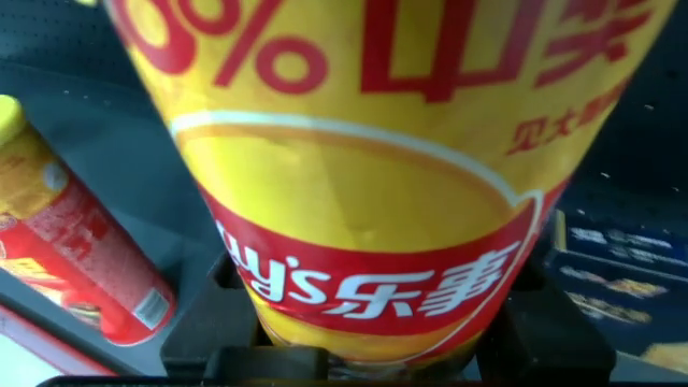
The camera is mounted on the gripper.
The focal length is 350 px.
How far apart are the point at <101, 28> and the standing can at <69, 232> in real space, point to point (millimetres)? About 389 millimetres.
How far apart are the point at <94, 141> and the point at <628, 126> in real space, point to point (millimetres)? About 668 millimetres.
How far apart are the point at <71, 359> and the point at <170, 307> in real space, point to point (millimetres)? About 89 millimetres.
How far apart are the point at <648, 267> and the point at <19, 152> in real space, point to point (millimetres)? About 361 millimetres.
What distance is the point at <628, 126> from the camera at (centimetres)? About 24.0 centimetres.
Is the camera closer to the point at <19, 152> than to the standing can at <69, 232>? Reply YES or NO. YES.
